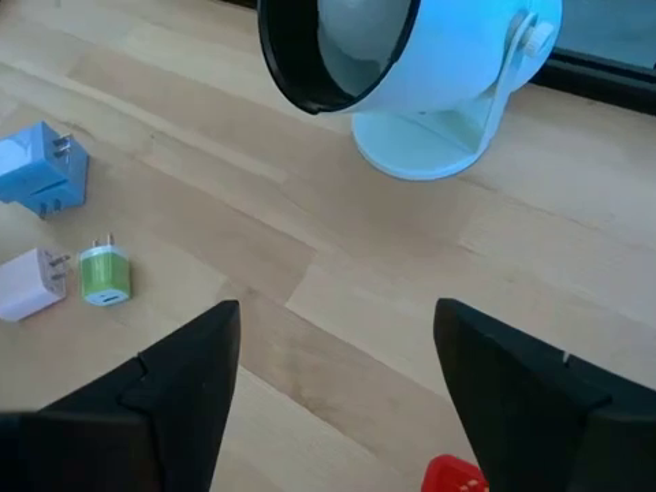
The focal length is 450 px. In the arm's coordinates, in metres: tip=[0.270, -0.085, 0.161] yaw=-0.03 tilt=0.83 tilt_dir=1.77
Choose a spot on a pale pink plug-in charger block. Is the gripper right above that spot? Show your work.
Pale pink plug-in charger block: pixel (28, 280)
Where the gripper would land: (390, 400)
Gap right in the picture ≈ -0.252 m
Gap up in the picture ≈ 0.083 m
Picture right, in the arm's axes = (cos(yaw), sin(yaw)) = (cos(-0.03), sin(-0.03)) = (1.000, -0.030)
Picture up, in the arm's axes = (-sin(yaw), cos(yaw)) = (0.030, 1.000)
Move = gap right * picture right + gap up * picture up = -0.252 * (1.000, -0.030) + 0.083 * (0.030, 1.000) = (-0.250, 0.091) m
Goal = tip + move = (0.270, -0.085) + (-0.250, 0.091) = (0.020, 0.006) m
Length of the move = sqrt((-0.250)^2 + 0.091^2) = 0.266 m
Lined up (within 0.02 m)? 0.266 >= 0.02, so no
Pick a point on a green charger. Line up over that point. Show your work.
Green charger: pixel (104, 261)
Where the gripper would land: (390, 400)
Gap right in the picture ≈ -0.190 m
Gap up in the picture ≈ 0.093 m
Picture right, in the arm's axes = (cos(yaw), sin(yaw)) = (cos(-0.03), sin(-0.03)) = (1.000, -0.030)
Picture up, in the arm's axes = (-sin(yaw), cos(yaw)) = (0.030, 1.000)
Move = gap right * picture right + gap up * picture up = -0.190 * (1.000, -0.030) + 0.093 * (0.030, 1.000) = (-0.187, 0.099) m
Goal = tip + move = (0.270, -0.085) + (-0.187, 0.099) = (0.083, 0.014) m
Length of the move = sqrt((-0.187)^2 + 0.099^2) = 0.212 m
Lined up before the move (within 0.02 m)? 0.212 >= 0.02, so no
